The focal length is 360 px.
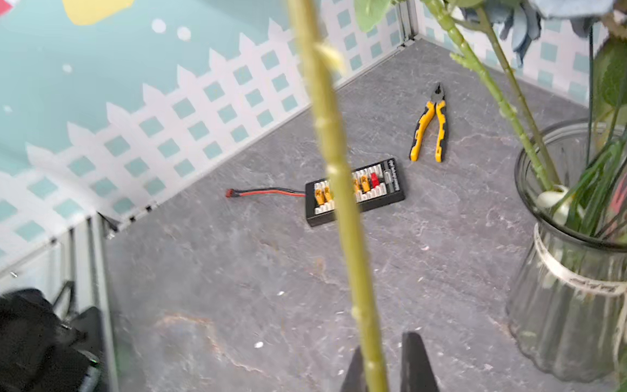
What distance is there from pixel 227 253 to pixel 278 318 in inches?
5.61

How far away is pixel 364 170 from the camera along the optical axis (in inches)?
21.58

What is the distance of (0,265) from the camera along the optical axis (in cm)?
73.2

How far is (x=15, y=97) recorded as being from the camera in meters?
0.612

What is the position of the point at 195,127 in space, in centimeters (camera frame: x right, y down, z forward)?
(-21.8, -12.6, 74.6)

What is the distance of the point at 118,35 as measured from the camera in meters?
0.619

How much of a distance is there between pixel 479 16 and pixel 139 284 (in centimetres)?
57.6

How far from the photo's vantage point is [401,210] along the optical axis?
498 millimetres

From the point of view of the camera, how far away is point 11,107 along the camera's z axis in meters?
0.618

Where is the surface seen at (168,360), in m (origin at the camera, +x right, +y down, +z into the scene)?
(-0.166, 0.182, 0.494)

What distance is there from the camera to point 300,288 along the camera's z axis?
0.485 meters

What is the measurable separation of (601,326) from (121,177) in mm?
752

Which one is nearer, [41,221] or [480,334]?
[480,334]

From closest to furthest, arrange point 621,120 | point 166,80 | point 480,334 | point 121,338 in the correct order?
point 621,120 < point 480,334 < point 121,338 < point 166,80

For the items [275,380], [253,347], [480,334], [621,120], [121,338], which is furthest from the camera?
[121,338]

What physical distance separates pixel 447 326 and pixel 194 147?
1.895ft

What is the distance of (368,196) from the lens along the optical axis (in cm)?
51.3

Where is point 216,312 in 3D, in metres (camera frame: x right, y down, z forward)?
(-0.118, 0.136, 0.512)

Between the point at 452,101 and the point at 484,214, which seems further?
the point at 452,101

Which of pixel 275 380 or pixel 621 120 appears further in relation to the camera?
pixel 275 380

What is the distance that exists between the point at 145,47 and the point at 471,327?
0.626 m

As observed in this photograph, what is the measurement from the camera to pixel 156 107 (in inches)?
27.51

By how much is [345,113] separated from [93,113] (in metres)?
0.415
